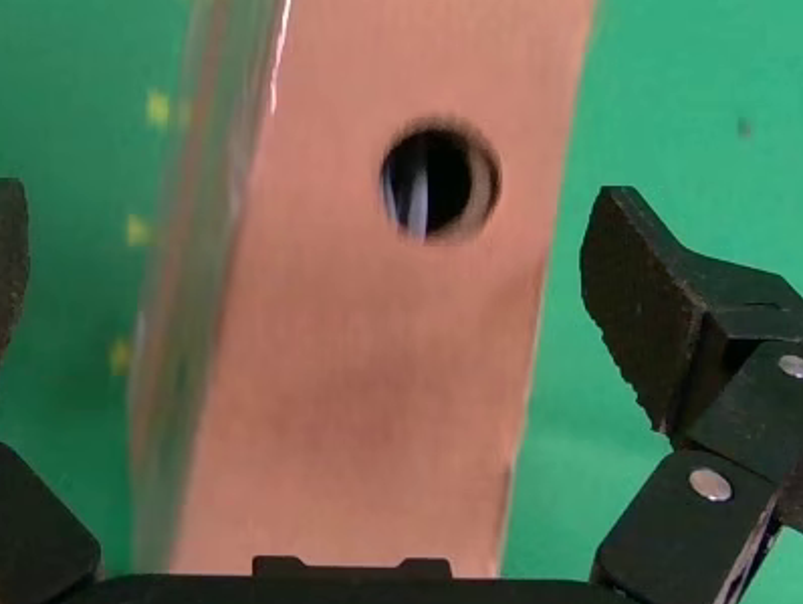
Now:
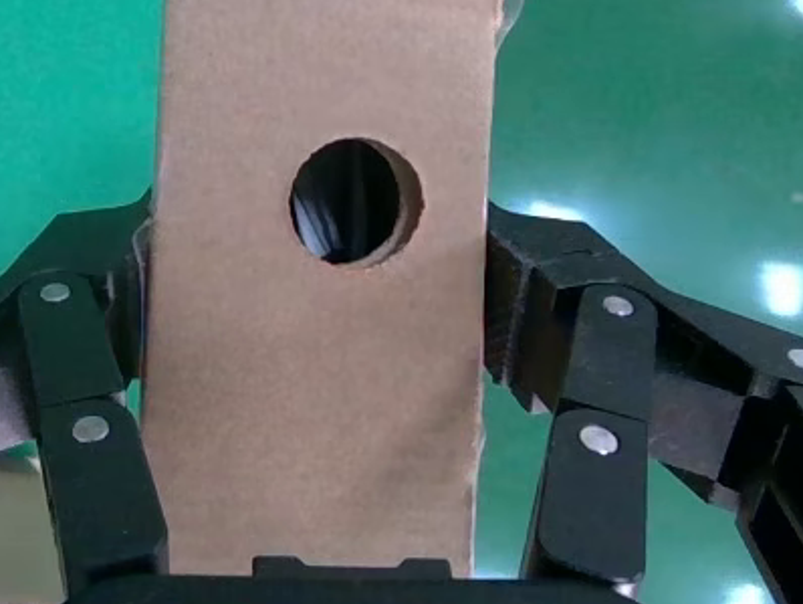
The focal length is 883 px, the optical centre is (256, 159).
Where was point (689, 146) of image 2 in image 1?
out of view
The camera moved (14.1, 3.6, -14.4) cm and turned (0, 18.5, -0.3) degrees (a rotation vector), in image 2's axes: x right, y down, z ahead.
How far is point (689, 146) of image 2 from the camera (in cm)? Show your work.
Match in image 1: out of view, so can't triangulate
Estimated depth: about 75.0 cm
